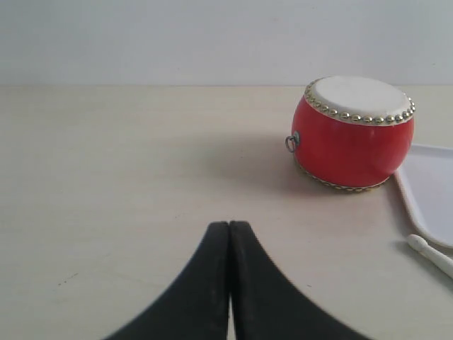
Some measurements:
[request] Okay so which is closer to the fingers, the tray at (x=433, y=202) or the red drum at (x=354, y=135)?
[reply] The red drum is nearer.
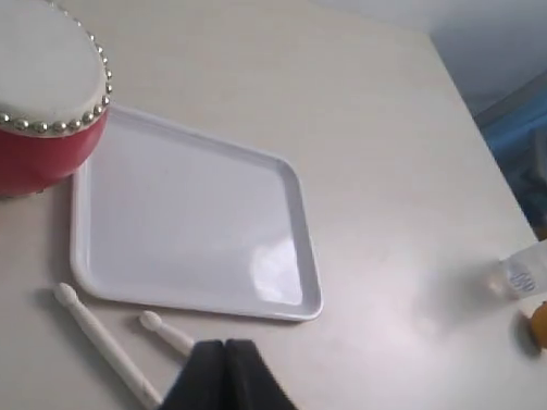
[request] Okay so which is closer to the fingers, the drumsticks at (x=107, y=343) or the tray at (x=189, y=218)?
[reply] The drumsticks is nearer.
